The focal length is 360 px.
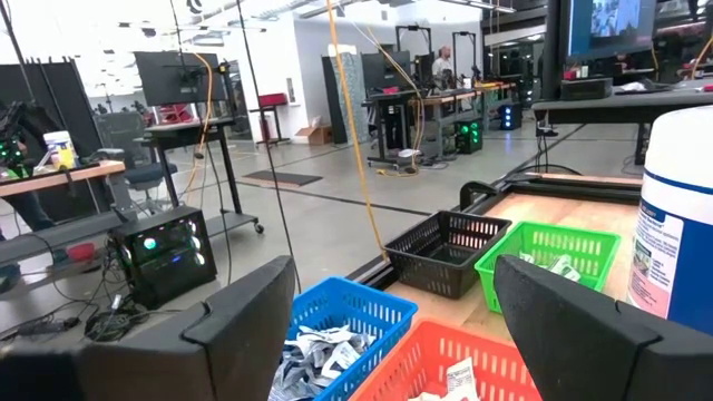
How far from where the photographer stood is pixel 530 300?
8.6cm

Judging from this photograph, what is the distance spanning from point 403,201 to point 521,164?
1385 millimetres

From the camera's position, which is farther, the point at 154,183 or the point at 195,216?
the point at 154,183

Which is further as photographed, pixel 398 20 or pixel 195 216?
pixel 398 20

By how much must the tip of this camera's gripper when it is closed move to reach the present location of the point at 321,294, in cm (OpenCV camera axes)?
(-4.9, 7.2, 25.5)

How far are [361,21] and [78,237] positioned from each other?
404.5 centimetres

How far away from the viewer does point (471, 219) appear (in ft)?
1.717

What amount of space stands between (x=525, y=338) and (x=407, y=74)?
403.5 cm

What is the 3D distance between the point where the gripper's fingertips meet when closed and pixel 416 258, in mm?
320

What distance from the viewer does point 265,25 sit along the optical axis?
507.9 centimetres

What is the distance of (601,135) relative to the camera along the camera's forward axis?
3923 millimetres

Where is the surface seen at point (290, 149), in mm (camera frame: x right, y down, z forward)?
(-1008, -790, 5250)

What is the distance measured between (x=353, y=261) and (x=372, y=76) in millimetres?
2536

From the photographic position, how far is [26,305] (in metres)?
1.967

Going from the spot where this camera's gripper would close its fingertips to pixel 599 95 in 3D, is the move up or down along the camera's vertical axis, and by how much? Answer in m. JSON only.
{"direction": "up", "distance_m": 0.276}

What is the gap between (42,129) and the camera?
1987 mm

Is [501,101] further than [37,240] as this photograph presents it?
Yes

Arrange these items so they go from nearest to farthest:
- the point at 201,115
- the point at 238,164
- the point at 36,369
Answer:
the point at 36,369, the point at 201,115, the point at 238,164

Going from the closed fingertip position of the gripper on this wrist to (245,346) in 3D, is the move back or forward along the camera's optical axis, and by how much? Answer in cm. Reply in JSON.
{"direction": "back", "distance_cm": 3.7}

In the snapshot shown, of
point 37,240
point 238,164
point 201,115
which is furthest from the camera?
point 238,164

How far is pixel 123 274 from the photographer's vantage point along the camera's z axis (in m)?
2.131

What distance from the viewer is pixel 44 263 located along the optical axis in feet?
7.012

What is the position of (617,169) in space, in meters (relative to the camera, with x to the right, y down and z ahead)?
(2.038, -0.271, 2.819)

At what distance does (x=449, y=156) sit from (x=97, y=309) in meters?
3.380

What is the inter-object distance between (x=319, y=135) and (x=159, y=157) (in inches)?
114.80

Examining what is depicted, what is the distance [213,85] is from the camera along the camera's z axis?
2.341 meters

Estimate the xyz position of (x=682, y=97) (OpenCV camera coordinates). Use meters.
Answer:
(0.672, -0.222, 0.743)
